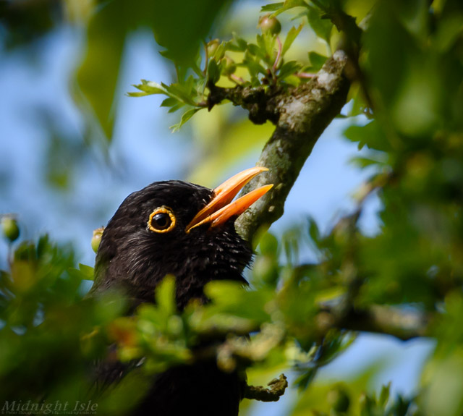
**the depth at the green leaf near (369, 136) (centimetres)?**
Estimated at 33.6 cm.

